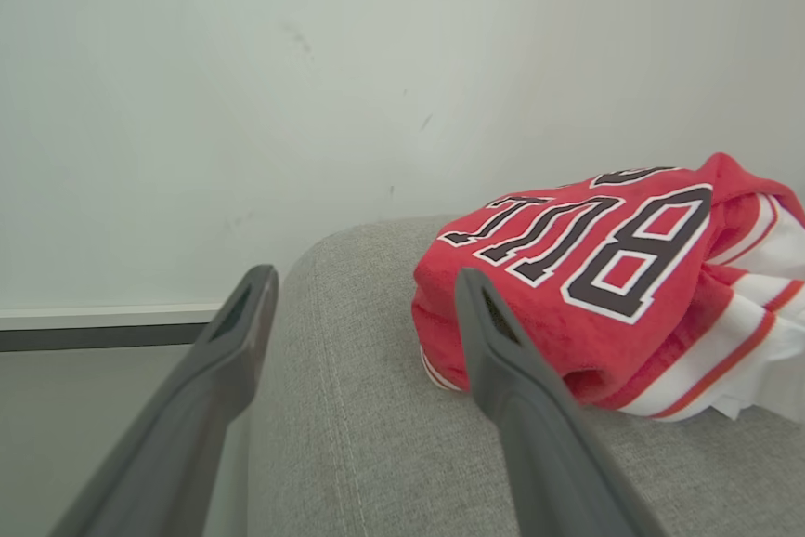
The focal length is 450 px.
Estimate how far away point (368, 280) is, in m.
0.283
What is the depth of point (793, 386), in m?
0.142
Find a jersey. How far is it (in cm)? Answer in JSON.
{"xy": [676, 293], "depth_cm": 14.3}
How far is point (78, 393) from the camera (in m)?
0.556
